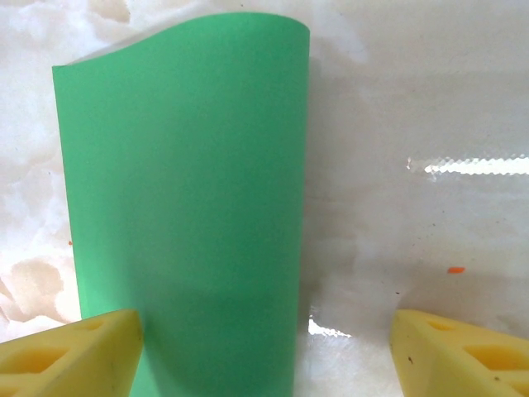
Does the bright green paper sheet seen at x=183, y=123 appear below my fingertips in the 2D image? No.
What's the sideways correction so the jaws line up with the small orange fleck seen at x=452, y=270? 0.050 m right, approximately.
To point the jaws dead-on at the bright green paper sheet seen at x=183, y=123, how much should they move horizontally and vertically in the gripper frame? It's 0.020 m left and 0.055 m up in the gripper's frame.
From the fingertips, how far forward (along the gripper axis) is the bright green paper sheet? Still 0.010 m.
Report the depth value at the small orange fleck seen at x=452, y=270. Its depth is about 0.087 m.
